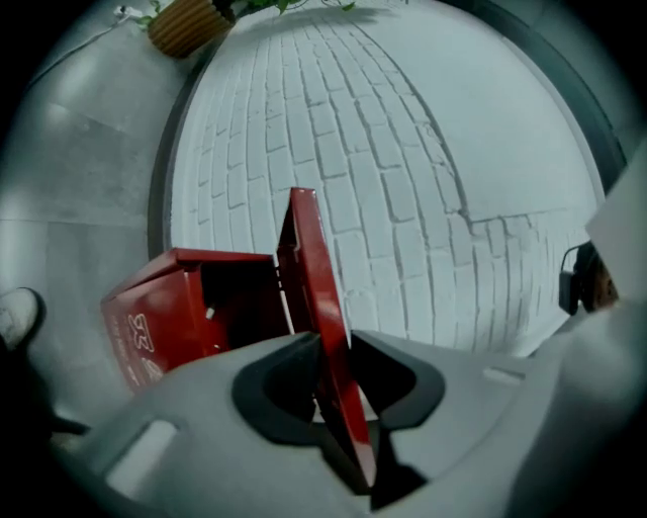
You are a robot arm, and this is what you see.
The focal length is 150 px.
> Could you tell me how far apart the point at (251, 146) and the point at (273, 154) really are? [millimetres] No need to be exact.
89 mm
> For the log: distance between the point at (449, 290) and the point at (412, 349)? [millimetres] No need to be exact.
311 mm
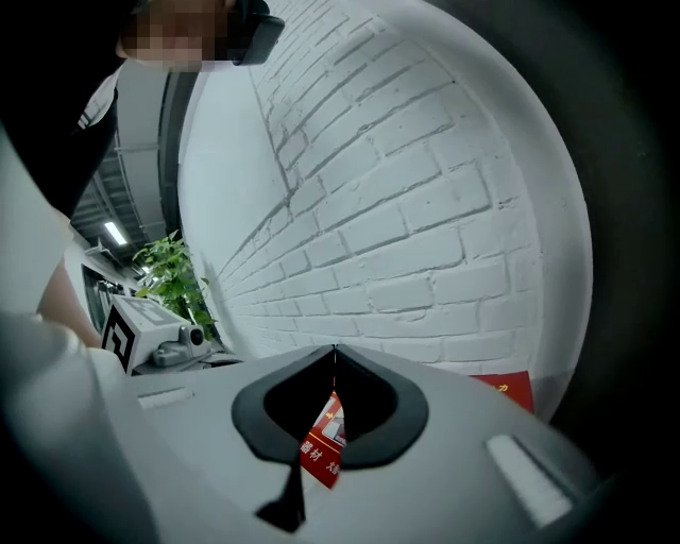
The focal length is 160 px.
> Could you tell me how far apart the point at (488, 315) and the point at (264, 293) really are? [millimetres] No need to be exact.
610 mm
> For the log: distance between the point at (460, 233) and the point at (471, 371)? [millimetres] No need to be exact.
253 mm
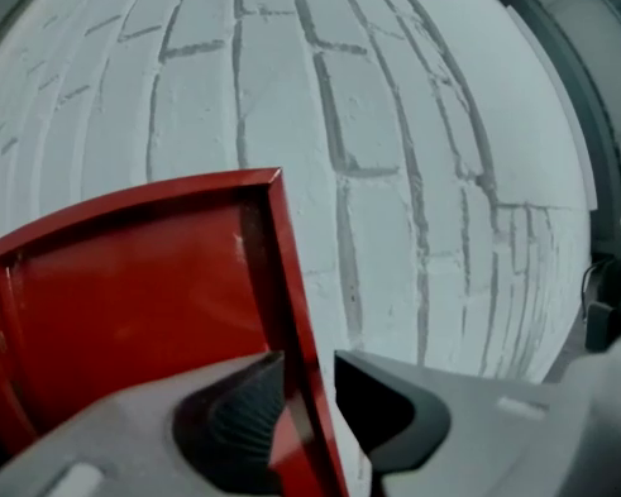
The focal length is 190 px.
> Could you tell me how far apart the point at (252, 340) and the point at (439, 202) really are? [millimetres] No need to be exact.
173 mm
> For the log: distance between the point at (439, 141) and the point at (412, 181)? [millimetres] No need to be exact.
56 mm
